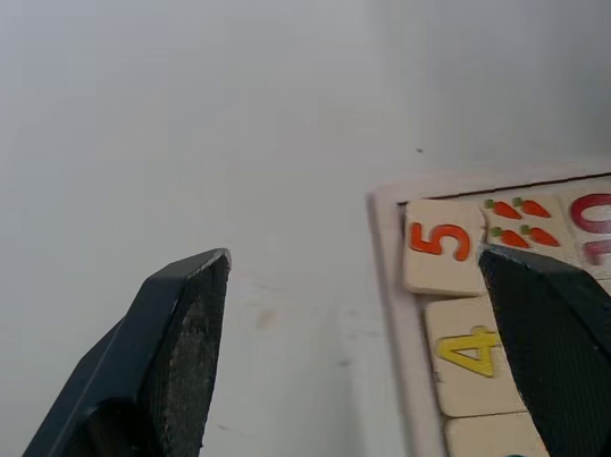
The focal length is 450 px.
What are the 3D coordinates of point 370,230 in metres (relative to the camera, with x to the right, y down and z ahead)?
(0.025, 0.001, 0.170)

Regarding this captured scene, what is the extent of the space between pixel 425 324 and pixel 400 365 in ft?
0.05

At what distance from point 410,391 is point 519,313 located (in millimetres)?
68

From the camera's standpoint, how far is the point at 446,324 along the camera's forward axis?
0.493 ft

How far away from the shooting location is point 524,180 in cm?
16.8

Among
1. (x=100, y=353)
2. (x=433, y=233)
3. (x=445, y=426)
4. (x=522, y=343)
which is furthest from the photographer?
(x=433, y=233)

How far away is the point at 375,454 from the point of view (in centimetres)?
13.9

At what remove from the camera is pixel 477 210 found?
0.17 m

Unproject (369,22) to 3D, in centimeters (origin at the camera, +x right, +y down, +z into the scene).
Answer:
(3.1, -10.1, 21.4)

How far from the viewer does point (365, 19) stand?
0.21 m

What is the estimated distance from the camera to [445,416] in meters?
0.14

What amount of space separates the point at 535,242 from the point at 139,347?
0.463 feet

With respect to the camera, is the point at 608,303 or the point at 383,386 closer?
the point at 608,303

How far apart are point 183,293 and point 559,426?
0.215 feet

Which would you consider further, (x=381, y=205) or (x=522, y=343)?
(x=381, y=205)

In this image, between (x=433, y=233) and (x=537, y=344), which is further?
(x=433, y=233)

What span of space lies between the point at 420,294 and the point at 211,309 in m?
0.09

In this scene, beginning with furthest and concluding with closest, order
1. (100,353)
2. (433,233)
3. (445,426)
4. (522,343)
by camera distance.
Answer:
(433,233) → (445,426) → (522,343) → (100,353)

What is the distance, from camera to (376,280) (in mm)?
161

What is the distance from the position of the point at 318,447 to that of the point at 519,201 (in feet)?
0.37

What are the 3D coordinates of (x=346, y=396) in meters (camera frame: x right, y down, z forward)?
(0.013, 0.055, 0.147)

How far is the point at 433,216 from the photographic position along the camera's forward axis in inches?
6.59

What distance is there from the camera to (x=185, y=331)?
73 millimetres
